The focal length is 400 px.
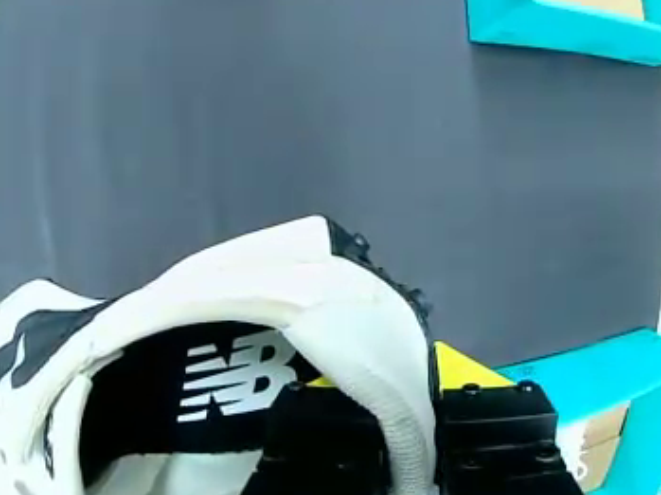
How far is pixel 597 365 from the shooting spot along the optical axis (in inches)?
16.26

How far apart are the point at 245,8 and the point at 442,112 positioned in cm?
24.4

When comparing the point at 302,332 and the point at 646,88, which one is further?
the point at 646,88

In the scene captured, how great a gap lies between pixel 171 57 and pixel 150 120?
0.070 meters

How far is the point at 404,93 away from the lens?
38.8 centimetres

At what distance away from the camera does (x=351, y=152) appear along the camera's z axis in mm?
400

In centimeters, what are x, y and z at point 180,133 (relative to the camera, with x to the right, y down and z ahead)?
(-16.2, -11.3, 38.9)

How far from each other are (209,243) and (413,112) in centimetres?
25.7

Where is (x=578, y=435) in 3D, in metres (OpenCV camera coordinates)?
(0.310, 0.265, 0.414)

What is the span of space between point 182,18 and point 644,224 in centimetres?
65.3

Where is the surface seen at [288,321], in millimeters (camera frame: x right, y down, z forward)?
(-10, 16, 88)

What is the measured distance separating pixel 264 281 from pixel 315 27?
36.1 cm

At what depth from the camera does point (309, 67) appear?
38.0 cm

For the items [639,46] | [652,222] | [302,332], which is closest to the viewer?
[302,332]

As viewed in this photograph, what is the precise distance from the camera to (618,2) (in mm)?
358

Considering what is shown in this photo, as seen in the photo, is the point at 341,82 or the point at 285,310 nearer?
the point at 285,310

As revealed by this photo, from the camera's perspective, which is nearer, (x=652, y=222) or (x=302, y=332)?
(x=302, y=332)

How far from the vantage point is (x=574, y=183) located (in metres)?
0.416

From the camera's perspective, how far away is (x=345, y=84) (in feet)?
1.262

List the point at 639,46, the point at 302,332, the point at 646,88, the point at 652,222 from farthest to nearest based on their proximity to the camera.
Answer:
the point at 652,222 → the point at 646,88 → the point at 639,46 → the point at 302,332

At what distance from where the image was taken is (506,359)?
1.510 ft

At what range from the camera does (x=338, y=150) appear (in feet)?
1.311

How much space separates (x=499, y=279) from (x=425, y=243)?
10.4 centimetres
